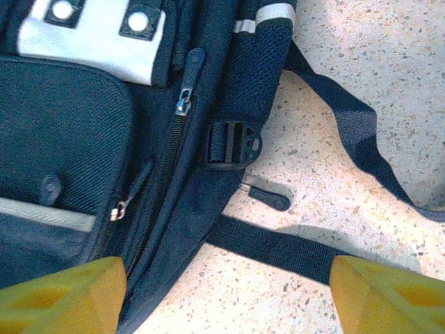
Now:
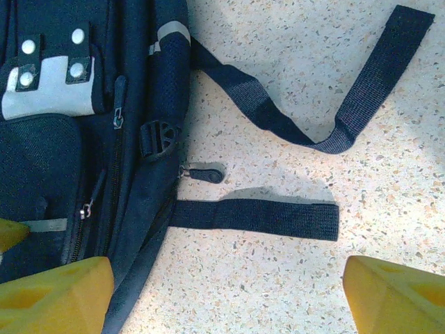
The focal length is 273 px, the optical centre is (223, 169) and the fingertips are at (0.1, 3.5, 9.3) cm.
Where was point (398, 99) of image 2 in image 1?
out of view
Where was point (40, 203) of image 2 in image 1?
[51, 183]
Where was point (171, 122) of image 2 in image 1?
[255, 128]
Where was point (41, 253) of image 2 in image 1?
[47, 253]
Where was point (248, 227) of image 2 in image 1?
[307, 273]
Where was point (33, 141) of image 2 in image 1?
[57, 97]
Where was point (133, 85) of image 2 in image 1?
[211, 64]
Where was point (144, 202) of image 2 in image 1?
[195, 216]
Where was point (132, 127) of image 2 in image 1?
[200, 118]
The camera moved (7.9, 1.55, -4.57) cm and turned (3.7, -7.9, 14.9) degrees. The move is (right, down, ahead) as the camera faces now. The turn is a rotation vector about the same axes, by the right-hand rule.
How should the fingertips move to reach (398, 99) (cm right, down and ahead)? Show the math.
In image 1: out of view, so can't triangulate
Estimated depth ≈ 17.9 cm
Right of the camera ≈ 11.6 cm
Down from the camera ≈ -4.7 cm
Offset = (right, down, depth) − fingertips = (11.6, -4.7, 17.9) − (0.1, 3.5, 9.3) = (11.5, -8.2, 8.6) cm
Between the fingers? no
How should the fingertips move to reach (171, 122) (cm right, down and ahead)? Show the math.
In image 1: (255, 128)
Lens distortion: small
Corrected for the turn = (255, 128) rotated by (-3.7, 7.9, -14.9) degrees = (284, 133)
Disparity in x = 284 − 171 = 113 px
Pixels from centre = 284 − 223 = 61 px
Depth = (focal length × move right − pixels from centre × move ahead) / disparity = (273 × 7.9 − 61 × (-4.57)) / 113 = (2156.7 − (-278.77)) / 113 = 2435.47 / 113 = 21.6 cm
Right of the camera = (x − centre x) × depth / focal length = (171 − 223) × 21.6 / 273 = -4.1 cm
Down from the camera = (y − centre y) × depth / focal length = (122 − 169) × 21.6 / 273 = -3.7 cm
Offset = (right, down, depth) − fingertips = (-4.1, -3.7, 21.6) − (0.1, 3.5, 9.3) = (-4.2, -7.2, 12.3) cm
Between the fingers? no
